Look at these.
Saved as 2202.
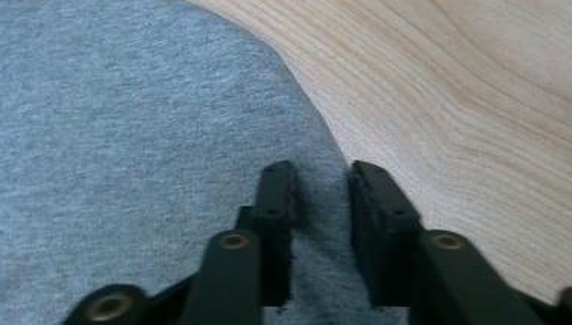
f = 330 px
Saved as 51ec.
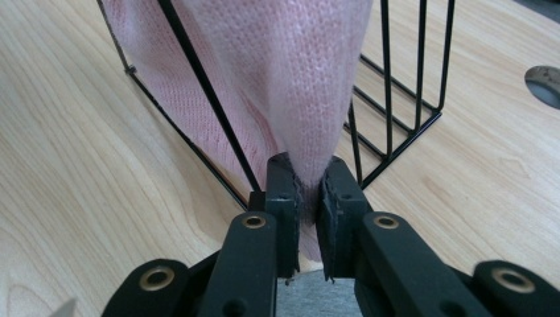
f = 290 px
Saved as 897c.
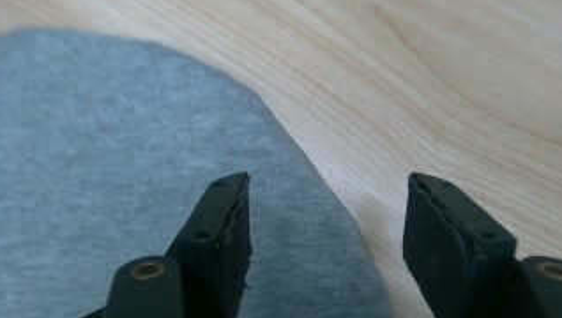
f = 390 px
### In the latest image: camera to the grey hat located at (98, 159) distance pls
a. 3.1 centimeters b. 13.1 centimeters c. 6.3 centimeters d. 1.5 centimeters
b.

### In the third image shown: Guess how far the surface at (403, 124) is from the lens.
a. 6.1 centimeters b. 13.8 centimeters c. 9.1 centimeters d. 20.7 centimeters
b.

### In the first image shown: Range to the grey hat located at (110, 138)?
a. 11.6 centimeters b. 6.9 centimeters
a.

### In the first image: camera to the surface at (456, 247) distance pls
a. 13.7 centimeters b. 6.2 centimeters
b.

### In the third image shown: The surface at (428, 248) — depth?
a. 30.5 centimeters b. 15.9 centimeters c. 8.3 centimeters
c.

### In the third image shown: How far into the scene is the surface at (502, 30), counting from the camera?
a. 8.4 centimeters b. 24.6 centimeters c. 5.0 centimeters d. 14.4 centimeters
d.

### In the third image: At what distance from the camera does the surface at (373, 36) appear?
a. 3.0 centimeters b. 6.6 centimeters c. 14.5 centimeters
c.

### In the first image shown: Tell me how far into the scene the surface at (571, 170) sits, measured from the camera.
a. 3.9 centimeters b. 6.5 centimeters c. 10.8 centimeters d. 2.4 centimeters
c.

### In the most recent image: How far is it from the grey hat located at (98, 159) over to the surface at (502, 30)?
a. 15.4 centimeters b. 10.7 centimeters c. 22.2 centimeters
a.

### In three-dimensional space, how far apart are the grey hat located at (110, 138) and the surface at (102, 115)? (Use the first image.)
0.9 centimeters

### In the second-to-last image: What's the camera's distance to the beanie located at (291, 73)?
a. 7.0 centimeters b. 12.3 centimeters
a.

